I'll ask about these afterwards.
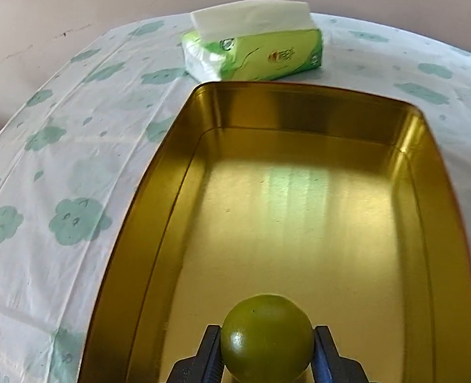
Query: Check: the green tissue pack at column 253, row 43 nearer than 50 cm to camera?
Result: yes
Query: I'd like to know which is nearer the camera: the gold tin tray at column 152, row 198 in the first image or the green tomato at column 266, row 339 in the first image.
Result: Going with the green tomato.
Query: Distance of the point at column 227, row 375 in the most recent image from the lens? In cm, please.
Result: I'd say 13.6 cm.
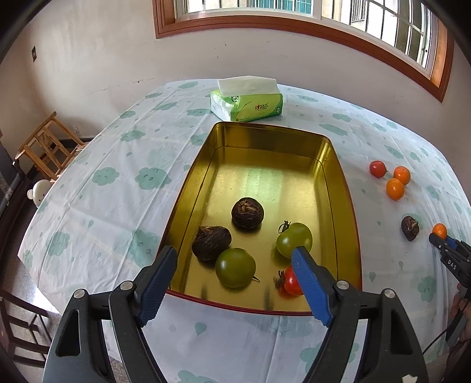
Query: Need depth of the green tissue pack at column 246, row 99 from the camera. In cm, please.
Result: Around 30.7 cm.
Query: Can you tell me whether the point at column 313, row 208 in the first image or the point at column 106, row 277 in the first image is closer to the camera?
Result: That's the point at column 106, row 277 in the first image.
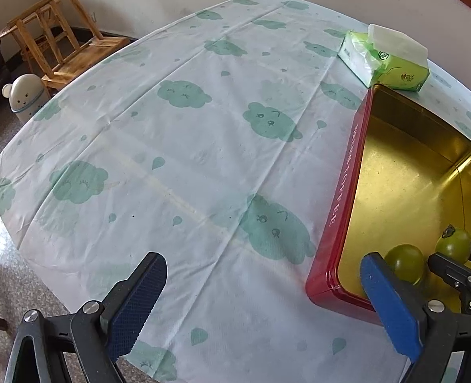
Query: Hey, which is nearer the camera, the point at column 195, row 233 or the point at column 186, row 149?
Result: That would be the point at column 195, row 233.
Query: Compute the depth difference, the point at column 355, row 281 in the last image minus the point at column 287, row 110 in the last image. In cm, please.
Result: That's about -8.9 cm.
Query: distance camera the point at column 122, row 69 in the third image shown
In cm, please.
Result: Somewhere near 28.8 cm.
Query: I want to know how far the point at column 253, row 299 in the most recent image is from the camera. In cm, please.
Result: 16.1 cm, roughly.
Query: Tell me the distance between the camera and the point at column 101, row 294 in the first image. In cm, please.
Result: 12.1 cm.
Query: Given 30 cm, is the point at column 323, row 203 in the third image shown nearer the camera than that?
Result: yes
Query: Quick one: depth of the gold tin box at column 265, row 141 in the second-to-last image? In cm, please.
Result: Somewhere near 26.9 cm.
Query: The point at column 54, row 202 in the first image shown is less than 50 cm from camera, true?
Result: yes
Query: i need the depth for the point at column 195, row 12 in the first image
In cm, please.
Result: The point at column 195, row 12 in the first image sits about 26.1 cm away.
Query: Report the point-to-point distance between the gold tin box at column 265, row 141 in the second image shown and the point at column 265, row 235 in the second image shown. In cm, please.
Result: The distance is about 14.8 cm.
